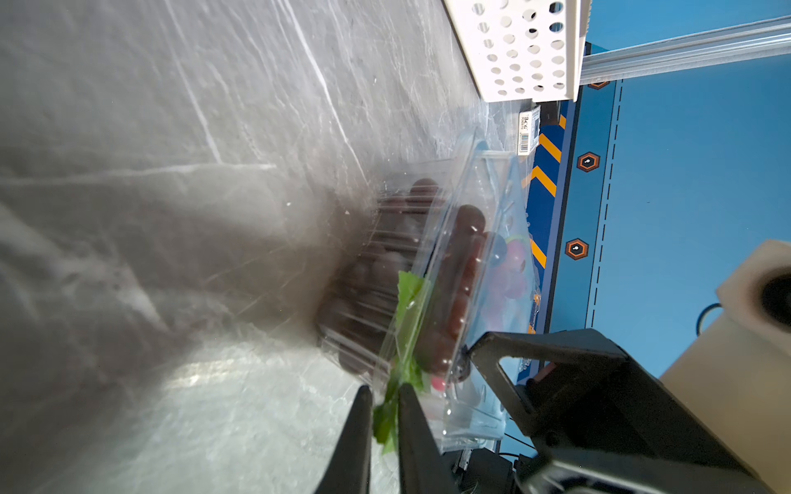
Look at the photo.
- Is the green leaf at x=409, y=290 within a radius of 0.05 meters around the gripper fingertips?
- yep
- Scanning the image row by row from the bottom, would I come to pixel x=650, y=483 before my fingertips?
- yep
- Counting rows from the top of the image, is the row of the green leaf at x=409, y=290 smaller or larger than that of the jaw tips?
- smaller
